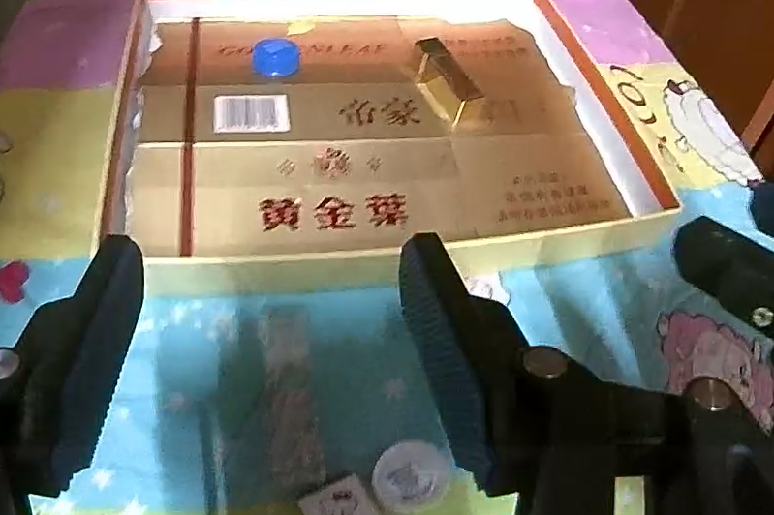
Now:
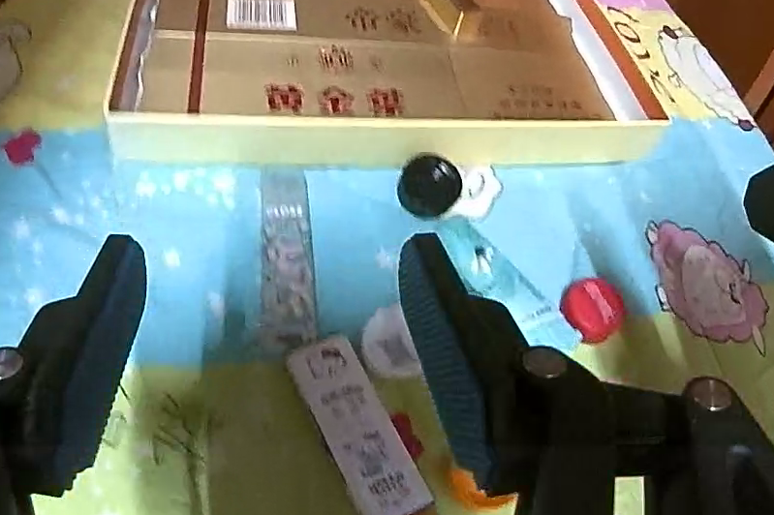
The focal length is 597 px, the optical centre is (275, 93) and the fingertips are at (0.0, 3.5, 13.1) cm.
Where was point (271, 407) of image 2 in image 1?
out of view
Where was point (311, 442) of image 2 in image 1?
out of view
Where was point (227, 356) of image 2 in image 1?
[237, 499]
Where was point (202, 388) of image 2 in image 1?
out of view
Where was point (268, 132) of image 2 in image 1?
[267, 264]
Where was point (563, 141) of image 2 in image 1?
[573, 243]
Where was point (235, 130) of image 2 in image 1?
[231, 268]
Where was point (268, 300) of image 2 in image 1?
[277, 450]
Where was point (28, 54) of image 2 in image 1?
[9, 170]
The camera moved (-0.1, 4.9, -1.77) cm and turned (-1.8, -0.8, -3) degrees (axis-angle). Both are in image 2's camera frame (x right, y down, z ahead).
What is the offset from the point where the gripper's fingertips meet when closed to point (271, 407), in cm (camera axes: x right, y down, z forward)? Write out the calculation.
In image 1: out of view, so can't triangulate
Estimated depth ≈ 19.9 cm
Right of the camera ≈ -0.2 cm
Down from the camera ≈ 11.6 cm
From the fingertips = (right, down, depth) - fingertips = (-0.2, 11.6, 19.9) - (0.0, 3.5, 13.1) = (-0.2, 8.1, 6.8) cm
Between the fingers? no
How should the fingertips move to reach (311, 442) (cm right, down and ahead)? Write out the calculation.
In image 1: out of view, so can't triangulate
Estimated depth ≈ 18.9 cm
Right of the camera ≈ 1.3 cm
Down from the camera ≈ 12.6 cm
From the fingertips = (right, down, depth) - fingertips = (1.3, 12.6, 18.9) - (0.0, 3.5, 13.1) = (1.3, 9.1, 5.8) cm
Between the fingers? no
